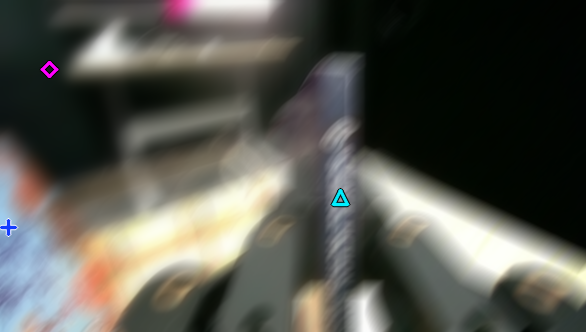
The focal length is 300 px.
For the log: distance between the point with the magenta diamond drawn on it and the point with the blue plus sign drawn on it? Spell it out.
One hundred thirty-eight centimetres
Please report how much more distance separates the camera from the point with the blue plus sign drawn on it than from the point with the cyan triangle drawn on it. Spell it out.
Fifteen centimetres
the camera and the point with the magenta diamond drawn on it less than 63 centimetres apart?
No
